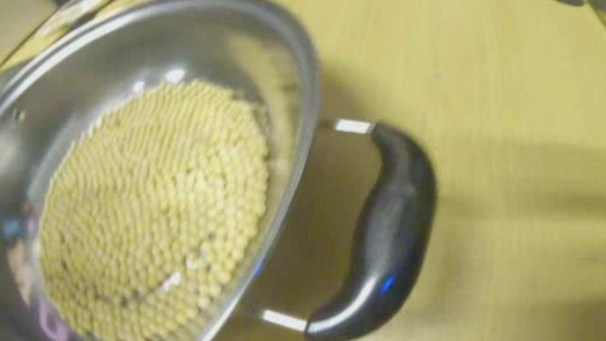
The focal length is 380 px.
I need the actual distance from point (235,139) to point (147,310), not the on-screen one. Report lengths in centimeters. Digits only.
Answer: 11.8
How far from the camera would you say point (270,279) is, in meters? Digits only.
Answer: 0.178
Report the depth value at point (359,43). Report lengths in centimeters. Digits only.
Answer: 27.1
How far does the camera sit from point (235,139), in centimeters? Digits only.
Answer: 21.4
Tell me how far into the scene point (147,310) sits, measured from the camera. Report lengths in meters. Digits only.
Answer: 0.176
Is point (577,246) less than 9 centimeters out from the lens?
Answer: No
